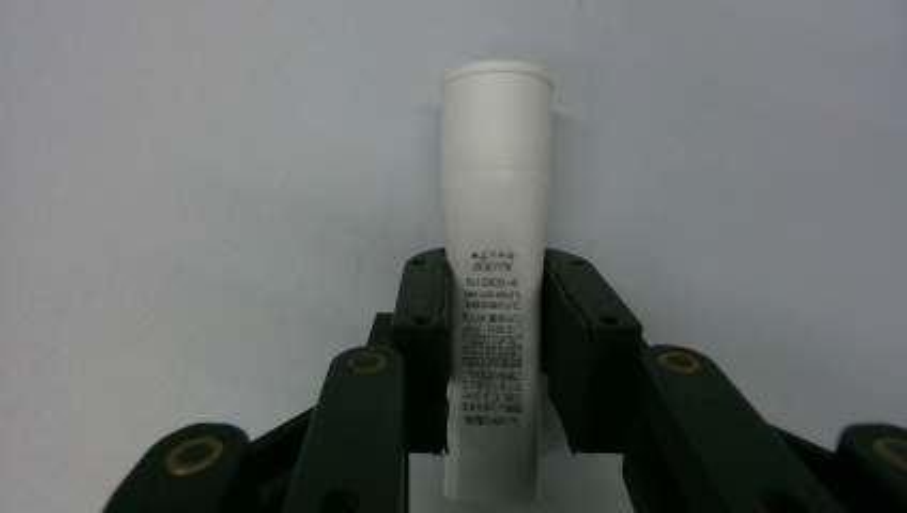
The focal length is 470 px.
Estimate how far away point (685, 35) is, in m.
0.109
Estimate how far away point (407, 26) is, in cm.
11.6
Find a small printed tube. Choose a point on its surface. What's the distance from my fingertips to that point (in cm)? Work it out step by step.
Where the fingertips would meet: at (489, 283), depth: about 11.2 cm
Small printed tube: at (497, 289), depth: about 7.7 cm
Forward = object depth - fingertip depth = 7.7 - 11.2 = -3.5 cm
Right of the fingertips: about -0.1 cm
Down from the fingertips: about -0.1 cm
Distance = sqrt(forward^2 + right^2 + down^2) = sqrt((-3.5)^2 + (-0.1)^2 + (-0.1)^2) = 3.5 cm
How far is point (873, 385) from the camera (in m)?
0.103
